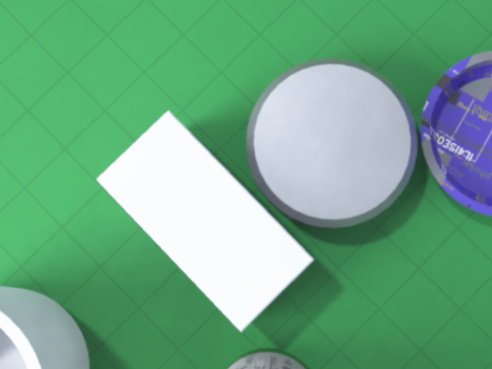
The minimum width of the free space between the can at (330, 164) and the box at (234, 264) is 0.5cm.
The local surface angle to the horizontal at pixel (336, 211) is 0 degrees.
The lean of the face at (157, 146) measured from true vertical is 90 degrees.
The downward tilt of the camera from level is 85 degrees.
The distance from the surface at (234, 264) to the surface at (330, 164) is 6.9cm.
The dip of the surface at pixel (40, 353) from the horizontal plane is 90 degrees.
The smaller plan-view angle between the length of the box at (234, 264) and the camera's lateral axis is 46 degrees.
